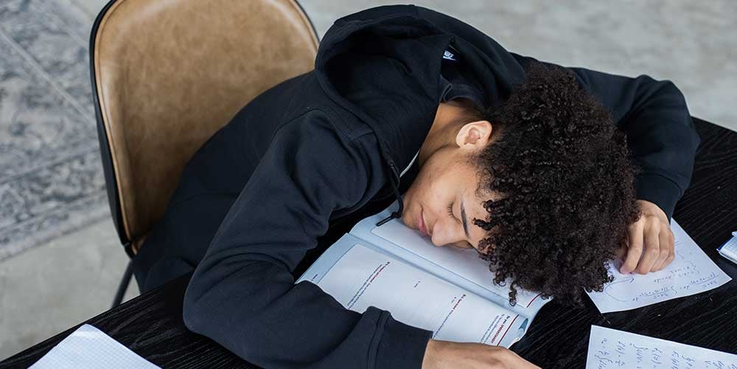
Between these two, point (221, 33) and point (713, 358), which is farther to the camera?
point (221, 33)

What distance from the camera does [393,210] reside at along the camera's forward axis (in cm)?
119

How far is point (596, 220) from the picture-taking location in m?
0.98

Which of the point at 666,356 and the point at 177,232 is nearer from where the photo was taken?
the point at 666,356

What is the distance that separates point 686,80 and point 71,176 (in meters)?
2.38

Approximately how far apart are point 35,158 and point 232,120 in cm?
131

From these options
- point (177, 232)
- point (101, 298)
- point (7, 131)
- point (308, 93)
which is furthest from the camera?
point (7, 131)

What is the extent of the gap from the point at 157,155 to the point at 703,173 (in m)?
0.98

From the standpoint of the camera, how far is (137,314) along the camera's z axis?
0.96m

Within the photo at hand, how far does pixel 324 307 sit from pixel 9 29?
2681mm

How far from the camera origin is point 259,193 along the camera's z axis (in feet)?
3.19

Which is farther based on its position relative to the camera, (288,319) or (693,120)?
(693,120)

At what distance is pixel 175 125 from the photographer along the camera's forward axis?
1.45 m

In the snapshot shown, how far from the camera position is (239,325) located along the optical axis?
903 millimetres

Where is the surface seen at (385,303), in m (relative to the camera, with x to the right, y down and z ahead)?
(0.02, 0.15, 1.00)

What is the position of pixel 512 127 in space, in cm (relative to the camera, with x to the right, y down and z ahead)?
(20, -8, 105)

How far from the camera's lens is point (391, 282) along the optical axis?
1035 mm

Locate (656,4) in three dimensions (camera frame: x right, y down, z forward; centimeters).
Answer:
(141, -88, 380)

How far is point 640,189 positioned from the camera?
49.9 inches

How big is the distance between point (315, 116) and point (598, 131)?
1.22 ft

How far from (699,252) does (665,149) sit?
213 mm

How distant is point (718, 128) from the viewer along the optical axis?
58.2 inches

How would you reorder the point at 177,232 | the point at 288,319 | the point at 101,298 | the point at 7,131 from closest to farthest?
the point at 288,319
the point at 177,232
the point at 101,298
the point at 7,131
